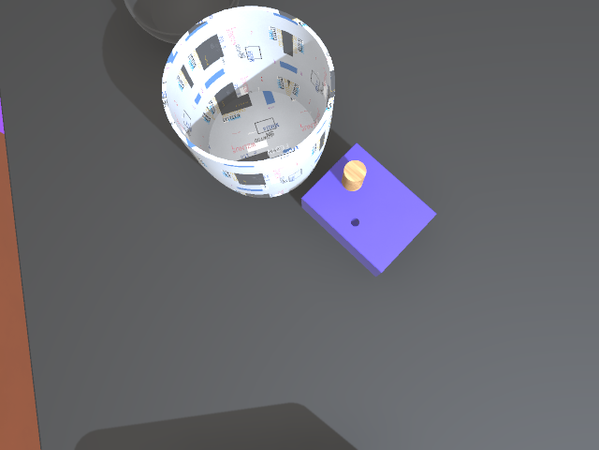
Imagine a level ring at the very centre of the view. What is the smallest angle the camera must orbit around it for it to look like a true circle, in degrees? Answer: 12 degrees
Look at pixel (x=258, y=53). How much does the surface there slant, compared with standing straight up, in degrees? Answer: 3 degrees
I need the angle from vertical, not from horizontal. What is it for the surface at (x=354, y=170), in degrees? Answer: 90 degrees
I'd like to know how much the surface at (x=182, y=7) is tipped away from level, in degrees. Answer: 0 degrees
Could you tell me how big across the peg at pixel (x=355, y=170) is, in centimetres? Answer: 1.4 cm
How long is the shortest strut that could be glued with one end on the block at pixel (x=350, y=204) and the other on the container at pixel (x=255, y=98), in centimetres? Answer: 0.8 cm
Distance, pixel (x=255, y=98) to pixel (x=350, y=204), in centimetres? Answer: 11.1 cm
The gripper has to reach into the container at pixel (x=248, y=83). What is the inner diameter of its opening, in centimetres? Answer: 9.1 cm
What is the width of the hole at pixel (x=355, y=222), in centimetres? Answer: 0.6 cm
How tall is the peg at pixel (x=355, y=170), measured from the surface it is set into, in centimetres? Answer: 2.2 cm
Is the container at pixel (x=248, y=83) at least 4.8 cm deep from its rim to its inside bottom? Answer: Yes
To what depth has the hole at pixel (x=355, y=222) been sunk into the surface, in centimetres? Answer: 0.8 cm
